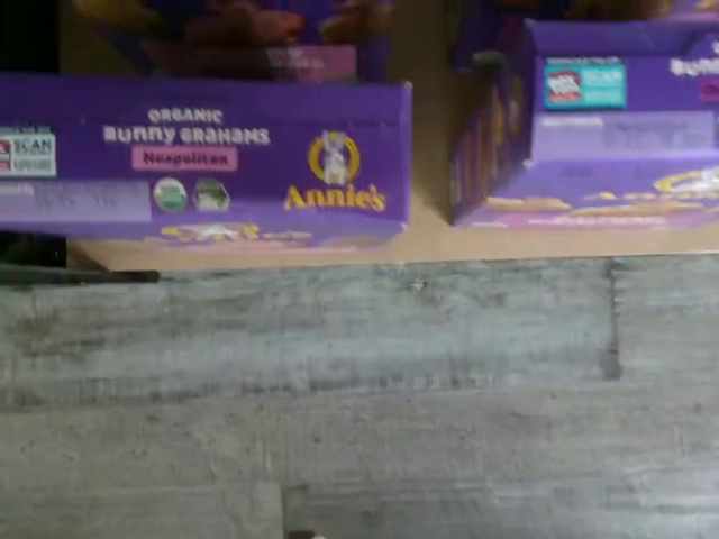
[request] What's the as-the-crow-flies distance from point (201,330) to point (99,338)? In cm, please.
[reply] ~7.1 centimetres.
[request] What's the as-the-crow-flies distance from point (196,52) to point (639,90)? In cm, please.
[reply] ~22.0 centimetres.
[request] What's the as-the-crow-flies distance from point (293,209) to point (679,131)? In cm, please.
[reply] ~12.1 centimetres.
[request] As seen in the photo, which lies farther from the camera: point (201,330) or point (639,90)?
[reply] Point (201,330).
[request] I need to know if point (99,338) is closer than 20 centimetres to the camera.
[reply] No.
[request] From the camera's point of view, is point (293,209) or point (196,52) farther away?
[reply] Point (196,52).
